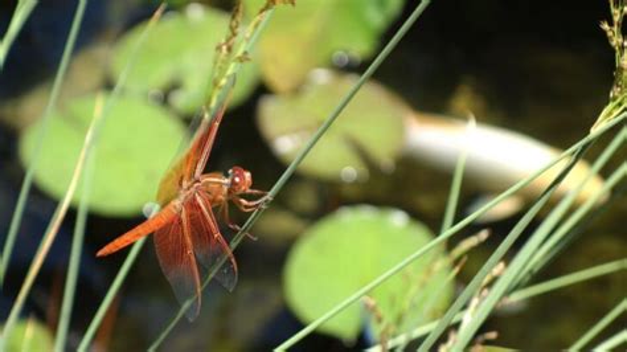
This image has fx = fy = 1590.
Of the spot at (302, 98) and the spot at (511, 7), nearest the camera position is the spot at (302, 98).
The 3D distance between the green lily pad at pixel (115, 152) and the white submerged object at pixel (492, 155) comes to 0.45 metres.
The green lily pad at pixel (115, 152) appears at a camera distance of 1.64 metres.
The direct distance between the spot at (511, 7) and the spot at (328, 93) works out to 0.36 metres.
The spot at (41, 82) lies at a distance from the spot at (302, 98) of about 0.29 metres.
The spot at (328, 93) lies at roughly 1.74 metres from the camera.
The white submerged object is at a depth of 1.81 metres.
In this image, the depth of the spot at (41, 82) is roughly 1.74 metres.
